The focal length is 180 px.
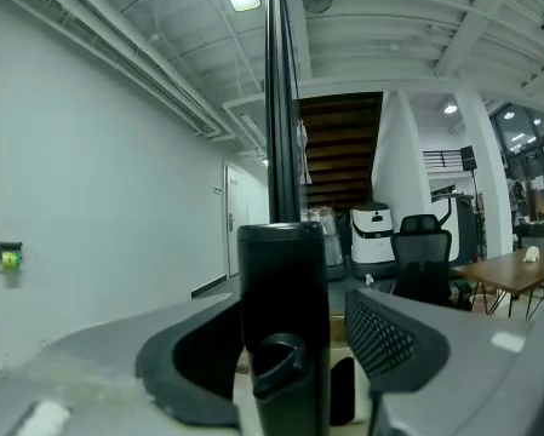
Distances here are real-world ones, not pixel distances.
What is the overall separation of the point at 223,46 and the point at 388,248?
3012 millimetres

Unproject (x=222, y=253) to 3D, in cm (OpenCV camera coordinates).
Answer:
(-77.3, 56.2, 282.7)

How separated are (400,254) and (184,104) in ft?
8.457

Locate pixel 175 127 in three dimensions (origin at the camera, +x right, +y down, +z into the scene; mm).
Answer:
(-1216, -1082, 1969)

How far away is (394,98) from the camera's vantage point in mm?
1707

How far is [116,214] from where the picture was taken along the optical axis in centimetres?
130.7

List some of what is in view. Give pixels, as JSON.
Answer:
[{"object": "black stand post", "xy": [285, 357]}]

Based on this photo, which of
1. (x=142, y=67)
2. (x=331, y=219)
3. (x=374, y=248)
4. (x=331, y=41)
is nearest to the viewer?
(x=142, y=67)

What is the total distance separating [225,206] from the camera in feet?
9.762

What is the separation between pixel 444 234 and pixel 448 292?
46.4 cm

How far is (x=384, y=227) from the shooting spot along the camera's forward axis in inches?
85.82

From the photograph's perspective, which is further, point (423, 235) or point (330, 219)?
point (330, 219)

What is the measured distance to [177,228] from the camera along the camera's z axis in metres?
2.004

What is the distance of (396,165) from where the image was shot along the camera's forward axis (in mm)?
2009

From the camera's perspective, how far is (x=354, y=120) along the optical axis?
2112 mm

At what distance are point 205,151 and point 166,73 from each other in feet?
4.548

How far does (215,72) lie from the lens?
5.391ft

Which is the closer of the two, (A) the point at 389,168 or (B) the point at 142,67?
(B) the point at 142,67
